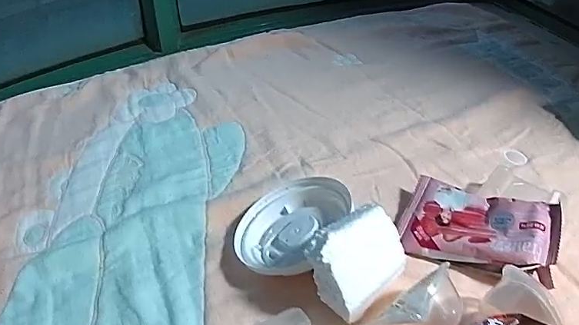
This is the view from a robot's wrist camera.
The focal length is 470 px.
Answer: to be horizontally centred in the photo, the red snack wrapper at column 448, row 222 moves left.
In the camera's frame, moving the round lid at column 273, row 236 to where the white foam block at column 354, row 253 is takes 5.4 cm to the right, 0.5 cm down and 7.9 cm back.
